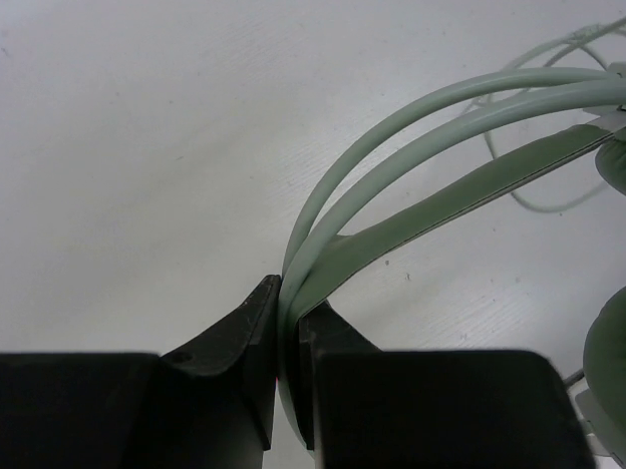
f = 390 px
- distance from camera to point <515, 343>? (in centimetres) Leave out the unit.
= 41.9
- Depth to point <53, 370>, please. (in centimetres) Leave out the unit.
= 3.3
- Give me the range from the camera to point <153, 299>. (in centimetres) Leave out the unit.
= 41.5
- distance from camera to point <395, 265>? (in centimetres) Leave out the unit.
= 42.5
